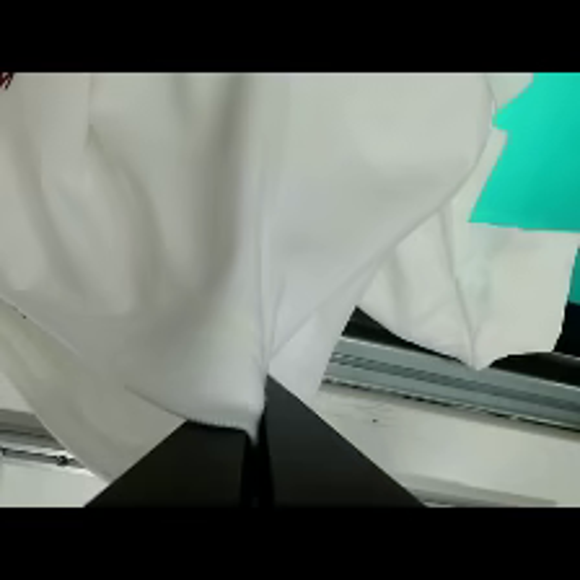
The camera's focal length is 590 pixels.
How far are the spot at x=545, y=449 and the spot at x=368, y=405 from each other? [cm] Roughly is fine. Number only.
16

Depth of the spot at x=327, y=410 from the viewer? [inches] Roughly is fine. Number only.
18

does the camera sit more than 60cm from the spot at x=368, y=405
no

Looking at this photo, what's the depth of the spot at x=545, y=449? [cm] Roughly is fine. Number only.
48

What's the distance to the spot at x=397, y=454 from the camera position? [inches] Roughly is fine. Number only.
19

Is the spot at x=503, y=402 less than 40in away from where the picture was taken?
yes

